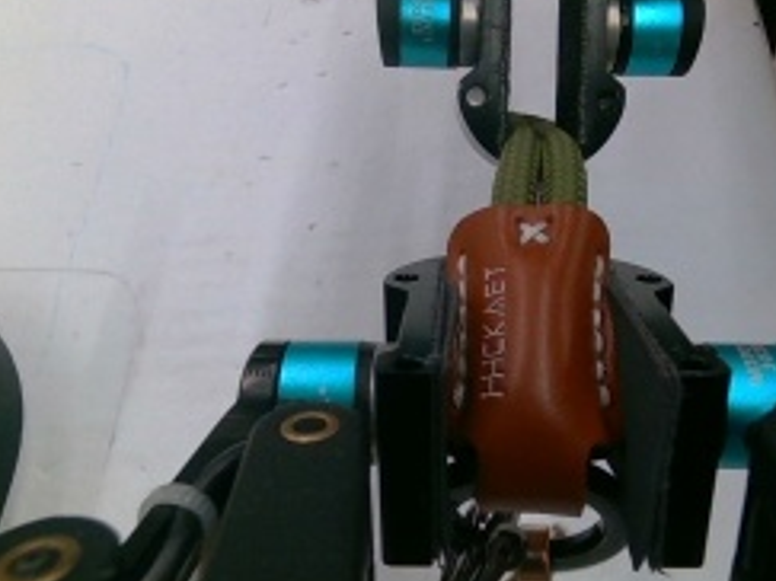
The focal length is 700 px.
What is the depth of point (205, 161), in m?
0.310
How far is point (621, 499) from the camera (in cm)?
8.5
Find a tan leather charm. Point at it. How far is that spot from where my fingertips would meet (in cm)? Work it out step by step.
Where the fingertips would meet: at (513, 330), depth ≈ 11.4 cm
Tan leather charm: at (534, 416), depth ≈ 8.4 cm
Forward = object depth − fingertip depth = 8.4 − 11.4 = -3.0 cm
Right of the fingertips ≈ 0.0 cm
Down from the fingertips ≈ 0.9 cm
Straight-line distance = √(forward² + right² + down²) = √((-3.0)² + 0.0² + 0.9²) = 3.1 cm
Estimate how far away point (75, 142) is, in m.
0.321
